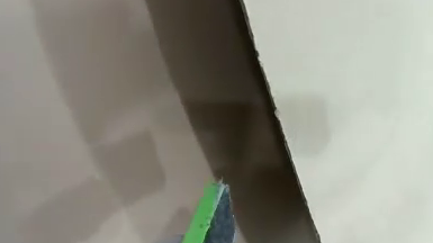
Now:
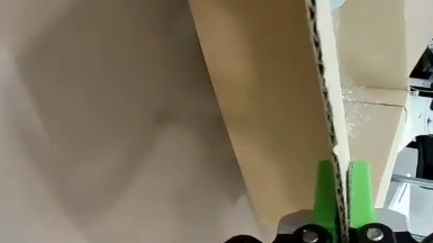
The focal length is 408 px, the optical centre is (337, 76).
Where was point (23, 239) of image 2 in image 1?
out of view
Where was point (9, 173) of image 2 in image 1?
out of view
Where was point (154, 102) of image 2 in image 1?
out of view
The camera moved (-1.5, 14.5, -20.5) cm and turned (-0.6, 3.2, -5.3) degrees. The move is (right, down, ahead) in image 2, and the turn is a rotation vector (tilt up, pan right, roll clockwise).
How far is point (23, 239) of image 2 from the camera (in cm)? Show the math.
In image 1: out of view, so can't triangulate
Depth ≈ 16.4 cm
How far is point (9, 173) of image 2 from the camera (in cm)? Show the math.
In image 1: out of view, so can't triangulate
Depth ≈ 15.8 cm
